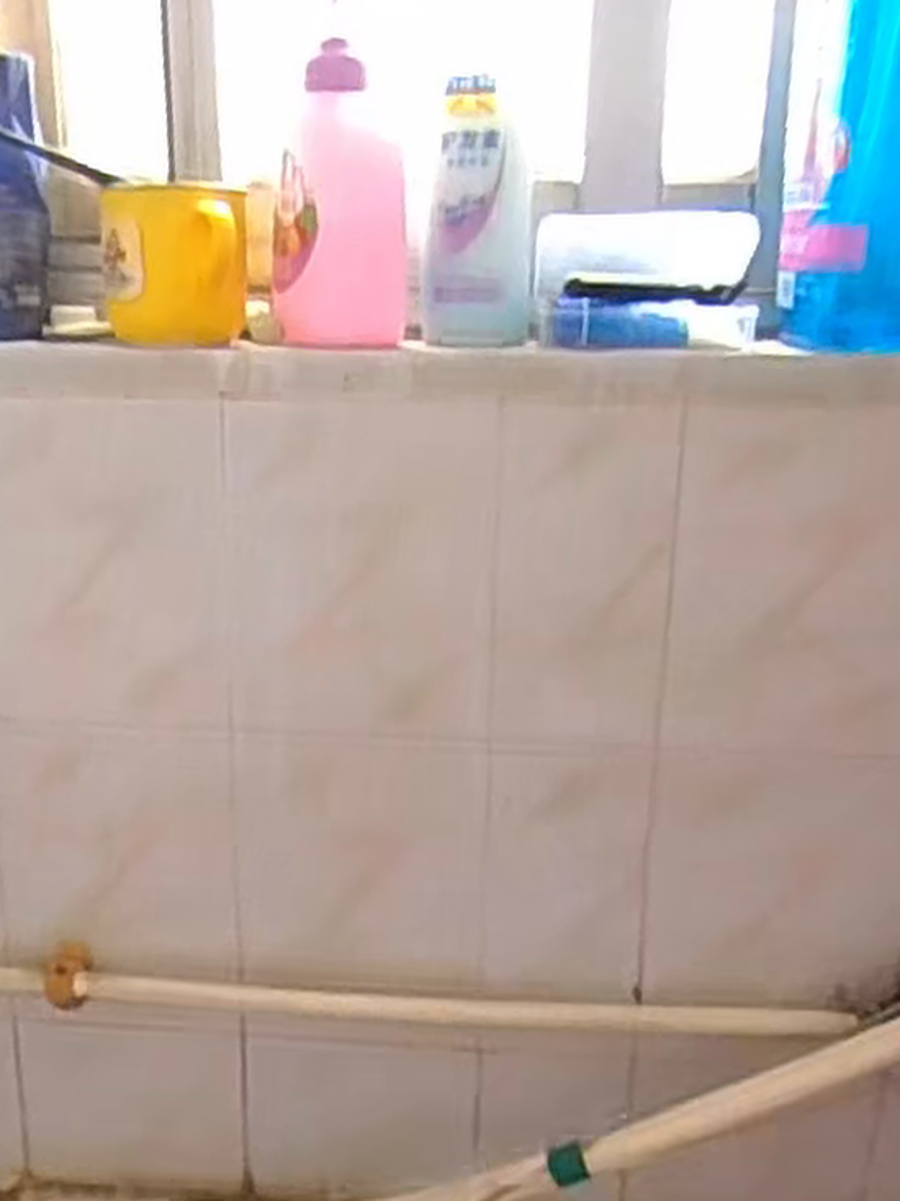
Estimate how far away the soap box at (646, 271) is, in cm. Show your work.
Edge pixels: (532, 278), (746, 278)
Physical span ≈ 11.7 cm
Apparent span = 746 − 532 = 214 px
Focal length ≈ 1210 px
Distance = focal length × physical span / apparent span = 1210 × 11.7 / 214 = 66.2 cm
